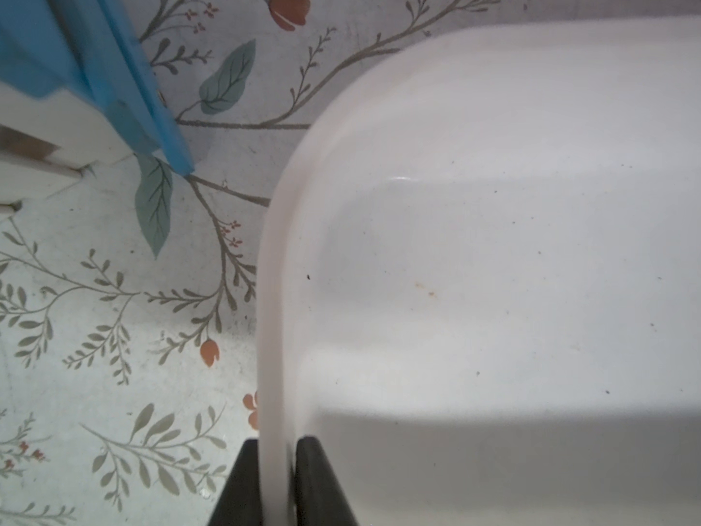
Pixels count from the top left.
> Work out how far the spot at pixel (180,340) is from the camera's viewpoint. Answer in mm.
122mm
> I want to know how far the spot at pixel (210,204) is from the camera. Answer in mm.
121mm
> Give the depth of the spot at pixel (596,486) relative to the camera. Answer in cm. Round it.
15cm
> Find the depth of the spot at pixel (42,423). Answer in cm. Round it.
11cm
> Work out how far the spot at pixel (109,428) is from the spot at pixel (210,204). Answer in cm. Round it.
10cm
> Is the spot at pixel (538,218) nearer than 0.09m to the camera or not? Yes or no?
no
